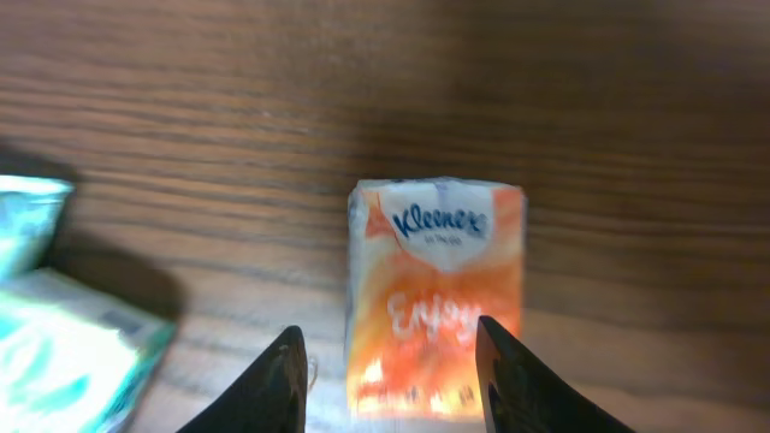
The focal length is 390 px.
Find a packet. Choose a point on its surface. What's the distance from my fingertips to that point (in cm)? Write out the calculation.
Where the fingertips would meet: pixel (380, 358), depth ≈ 9.5 cm
Packet: pixel (437, 233), depth ≈ 11.6 cm
Ahead = object depth − fingertip depth = 11.6 − 9.5 = 2.1 cm
Right of the fingertips ≈ 1.7 cm
Down from the fingertips ≈ -2.9 cm
Distance = √(ahead² + right² + down²) = √(2.1² + 1.7² + (-2.9)²) = 4.0 cm
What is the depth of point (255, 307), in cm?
14.1
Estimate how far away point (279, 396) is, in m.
0.073
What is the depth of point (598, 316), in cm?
14.6
